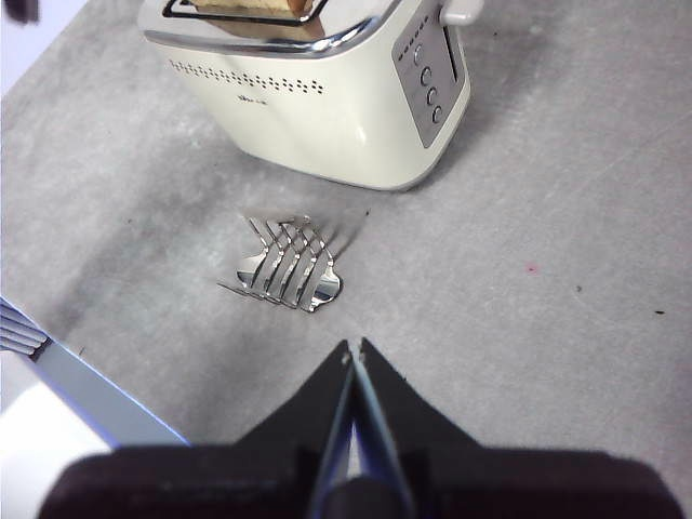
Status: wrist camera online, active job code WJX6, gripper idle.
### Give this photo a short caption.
Cream toaster and shiny metal utensil on a grey surface

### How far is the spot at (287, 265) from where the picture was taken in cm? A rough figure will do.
Roughly 47 centimetres.

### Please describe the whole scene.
A cream toaster with bread in the top stands on a grey, speckled surface. In front of it lies a shiny metal object with crossing prongs, and a blue and white object shows at the lower left. Dark gripper parts fill the bottom edge of the view.

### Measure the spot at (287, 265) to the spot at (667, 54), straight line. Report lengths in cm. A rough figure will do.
They're about 39 centimetres apart.

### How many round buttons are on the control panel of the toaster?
Four

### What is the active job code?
WJX6

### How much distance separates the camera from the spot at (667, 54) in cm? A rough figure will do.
The camera is 43 centimetres from the spot at (667, 54).

